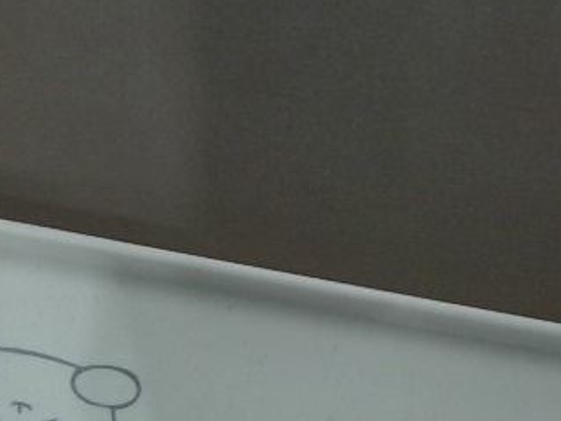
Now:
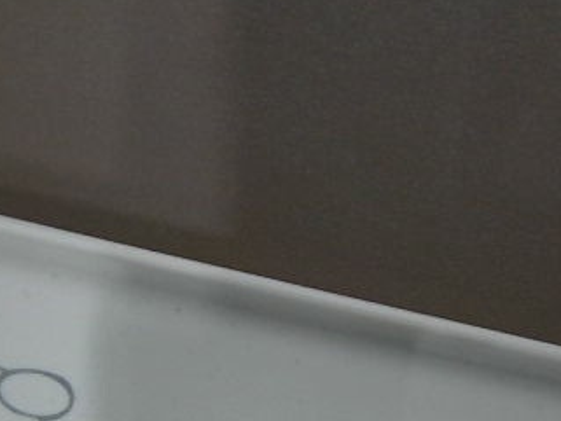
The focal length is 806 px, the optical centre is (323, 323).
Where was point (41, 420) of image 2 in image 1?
[112, 409]
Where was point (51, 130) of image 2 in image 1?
[110, 155]
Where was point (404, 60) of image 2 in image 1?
[416, 83]
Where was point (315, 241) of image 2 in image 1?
[345, 243]
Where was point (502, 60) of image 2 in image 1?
[500, 80]
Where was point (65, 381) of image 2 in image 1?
[132, 374]
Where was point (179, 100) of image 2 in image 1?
[222, 125]
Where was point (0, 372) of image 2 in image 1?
[75, 369]
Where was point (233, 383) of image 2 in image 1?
[279, 368]
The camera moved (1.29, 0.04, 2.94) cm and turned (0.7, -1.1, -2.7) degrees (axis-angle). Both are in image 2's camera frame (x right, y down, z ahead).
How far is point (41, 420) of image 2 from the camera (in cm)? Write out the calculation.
In image 1: (112, 409)
Lens distortion: small
With the camera's turn undone = (112, 409) rotated by (-0.7, 1.1, 2.7) degrees = (124, 409)
Parallax in x = 124 − 41 = 83 px
Pixels from centre = 124 − 323 = -199 px
Depth = (focal length × move right − pixels from centre × move ahead) / parallax = (806 × 1.29 − (-199) × 2.94) / 83 = (1039.74 − (-585.06)) / 83 = 1624.8 / 83 = 19.6 cm
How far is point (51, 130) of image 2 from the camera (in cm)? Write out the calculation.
In image 1: (110, 155)
Lens distortion: small
With the camera's turn undone = (110, 155) rotated by (-0.7, 1.1, 2.7) degrees = (135, 157)
Parallax in x = 135 − 51 = 84 px
Pixels from centre = 135 − 323 = -188 px
Depth = (focal length × move right − pixels from centre × move ahead) / parallax = (806 × 1.29 − (-188) × 2.94) / 84 = (1039.74 − (-552.72)) / 84 = 1592.46 / 84 = 19.0 cm
